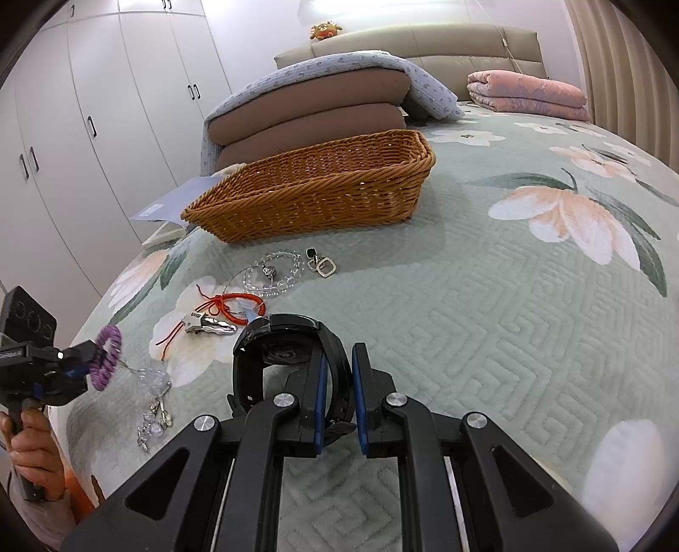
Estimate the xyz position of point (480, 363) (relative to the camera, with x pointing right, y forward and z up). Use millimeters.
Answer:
(74, 117, -42)

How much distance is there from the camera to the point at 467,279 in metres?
0.16

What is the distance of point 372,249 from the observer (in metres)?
0.22

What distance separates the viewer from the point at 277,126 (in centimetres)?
65.4

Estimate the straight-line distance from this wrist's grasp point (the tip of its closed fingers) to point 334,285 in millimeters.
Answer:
77

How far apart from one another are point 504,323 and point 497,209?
145mm

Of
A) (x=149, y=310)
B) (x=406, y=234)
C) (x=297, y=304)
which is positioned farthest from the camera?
(x=149, y=310)

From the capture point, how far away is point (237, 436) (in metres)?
0.07

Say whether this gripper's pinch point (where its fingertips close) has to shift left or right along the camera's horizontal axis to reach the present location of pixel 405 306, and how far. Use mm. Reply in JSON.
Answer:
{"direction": "right", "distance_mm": 41}

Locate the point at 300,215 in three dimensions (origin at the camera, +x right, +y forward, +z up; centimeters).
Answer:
(-3.7, 24.8, 6.6)

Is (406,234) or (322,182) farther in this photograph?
(406,234)

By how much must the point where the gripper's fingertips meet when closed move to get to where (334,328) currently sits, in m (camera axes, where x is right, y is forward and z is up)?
(-0.004, 0.036, 0.008)

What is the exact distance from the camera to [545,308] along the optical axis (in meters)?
0.13

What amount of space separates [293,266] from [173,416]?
0.16 metres

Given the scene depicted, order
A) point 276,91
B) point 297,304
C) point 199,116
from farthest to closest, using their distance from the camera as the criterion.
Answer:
point 199,116 > point 276,91 > point 297,304

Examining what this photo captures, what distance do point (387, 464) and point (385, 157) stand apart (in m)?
0.35

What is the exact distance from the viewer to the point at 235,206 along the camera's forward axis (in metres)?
0.23

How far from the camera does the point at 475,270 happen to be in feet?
0.55

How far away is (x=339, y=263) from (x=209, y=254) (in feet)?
0.64

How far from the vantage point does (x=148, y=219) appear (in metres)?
0.41

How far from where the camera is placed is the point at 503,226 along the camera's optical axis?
196mm

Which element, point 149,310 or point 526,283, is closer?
point 526,283

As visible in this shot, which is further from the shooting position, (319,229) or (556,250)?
(319,229)

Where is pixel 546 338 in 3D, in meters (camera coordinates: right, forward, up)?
(0.119, 0.112, -0.032)

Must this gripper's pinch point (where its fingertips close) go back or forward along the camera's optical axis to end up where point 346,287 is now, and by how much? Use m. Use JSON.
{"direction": "forward", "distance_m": 0.063}

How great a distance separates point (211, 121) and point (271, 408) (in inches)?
34.72

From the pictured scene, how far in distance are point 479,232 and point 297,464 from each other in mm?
215
